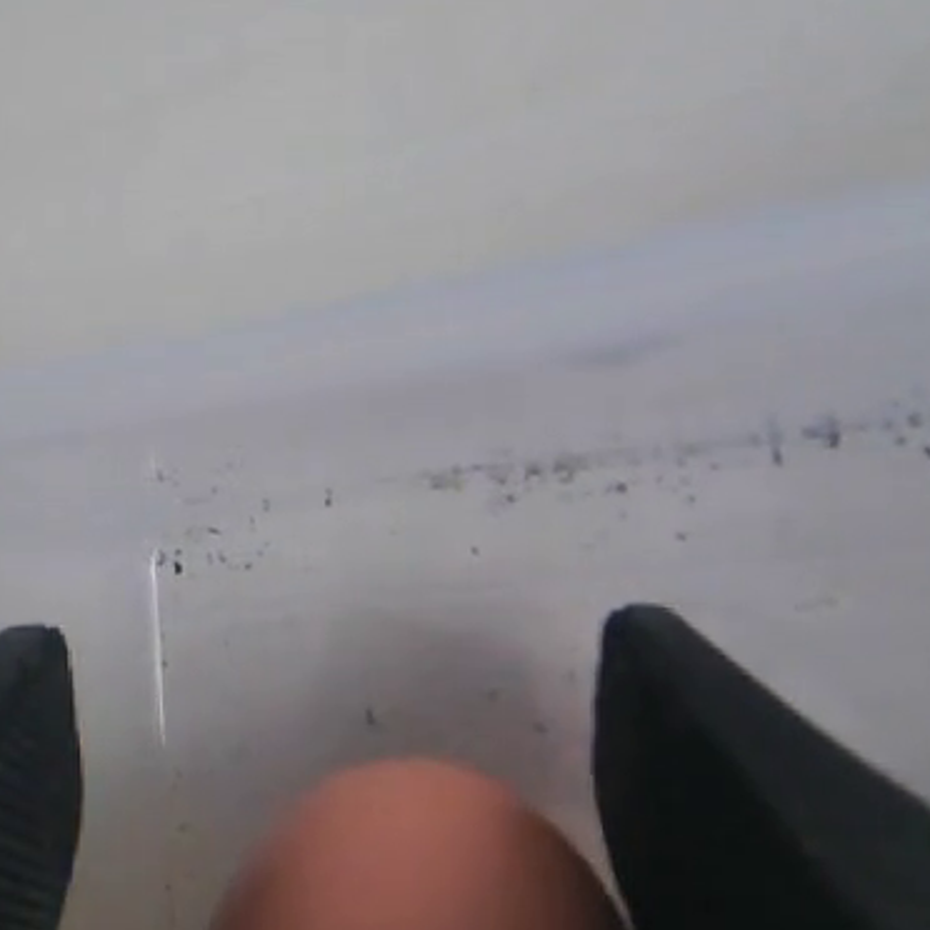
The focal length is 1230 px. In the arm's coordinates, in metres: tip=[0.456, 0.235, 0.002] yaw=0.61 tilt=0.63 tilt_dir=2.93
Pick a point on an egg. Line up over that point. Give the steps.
Egg: pixel (413, 893)
Going straight down, the gripper lands at: (429, 677)
Offset right in the picture ≈ 0.015 m
Offset up in the picture ≈ -0.008 m
Picture right, in the arm's axes = (cos(yaw), sin(yaw)) = (cos(0.61), sin(0.61)) = (0.820, 0.573)
Picture up, in the arm's axes = (-sin(yaw), cos(yaw)) = (-0.573, 0.820)
Move = offset right × picture right + offset up × picture up = 0.015 × (0.820, 0.573) + (-0.008) × (-0.573, 0.820) = (0.017, 0.002) m
Target = tip + move = (0.456, 0.235) + (0.017, 0.002) = (0.473, 0.237) m
Distance to move = √(0.017² + 0.002²) = 0.017 m
Lined up to begin with (within 0.02 m)? 0.017 < 0.02, so yes
